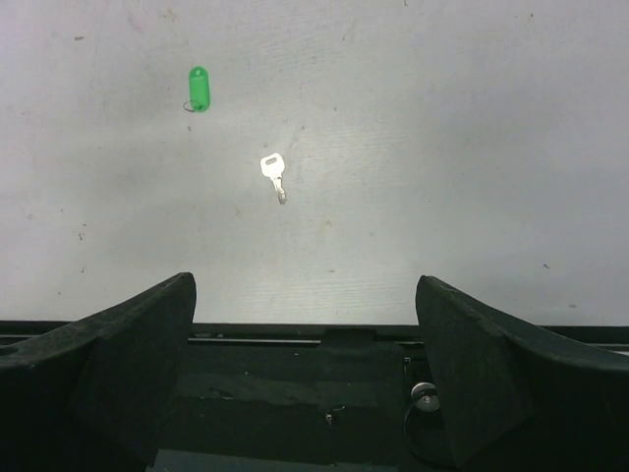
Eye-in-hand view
[INFO] sideways offset of the key at [271, 164] from fingertips: left 1.6 inches
[INFO] the key at [271, 164] forward distance from tips along the approach axis: 9.4 inches
